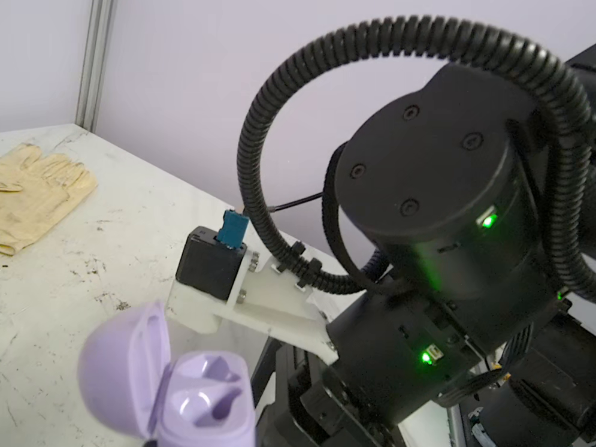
How far from the camera would you say the surface at (371,435) is? (Unit: centimetres) Don't use digits.
=> Nineteen centimetres
The surface at (133,268) vs the lilac charging case at (193,409): is the first one farther from the camera? Answer yes or no.
=> Yes
Which one is farther, camera-wise: the surface at (499,444) or the surface at (66,340)?
=> The surface at (499,444)
Which sits closer to the camera, the surface at (432,301) or the surface at (53,368), in this frame?
=> The surface at (432,301)
